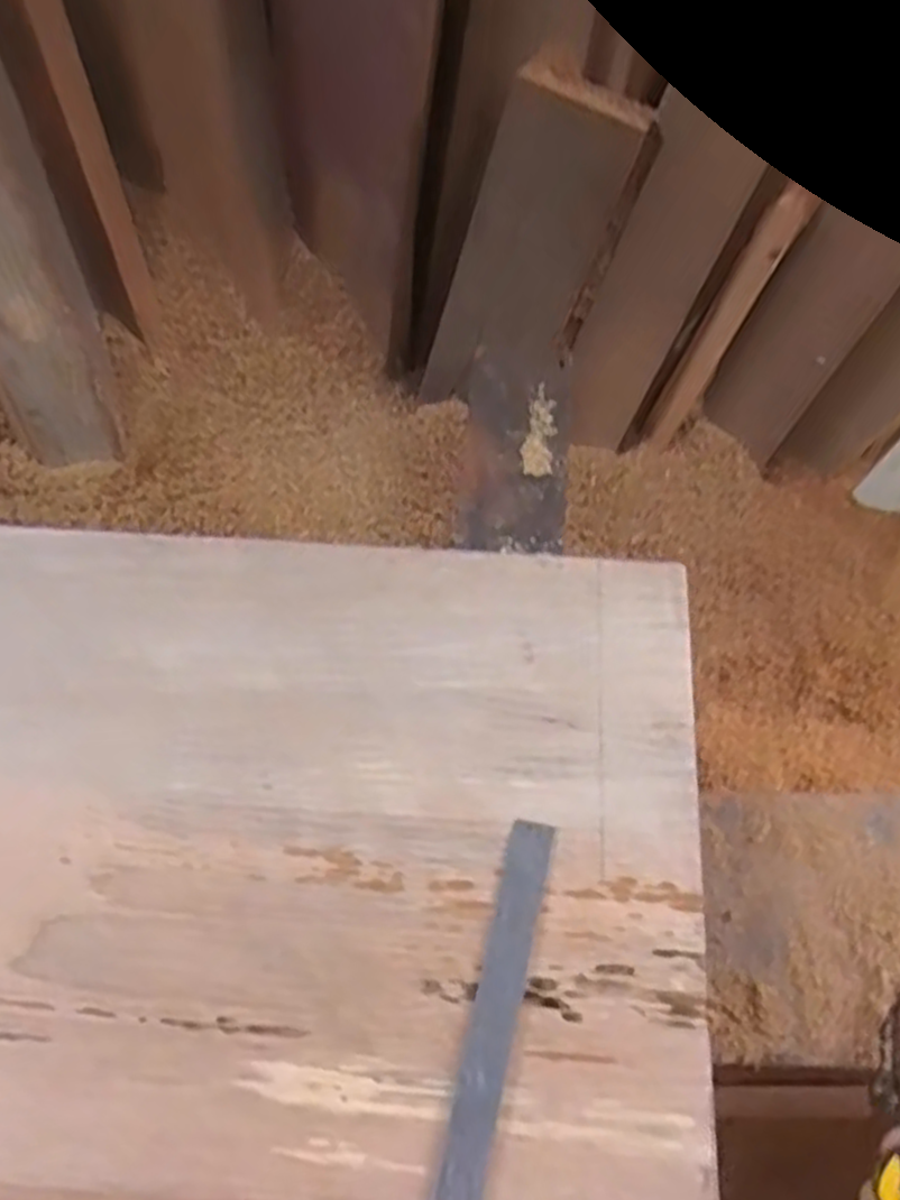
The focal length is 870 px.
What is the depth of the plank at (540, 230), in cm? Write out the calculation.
Endpoints: (543, 58), (426, 402)
Real span ~ 37.3 cm
Apparent span = sqrt((543 - 426)**2 + (402 - 58)**2) = 363 px
Depth = focal length * real span / apparent span = 870 * 37.3 / 363 = 89.4 cm
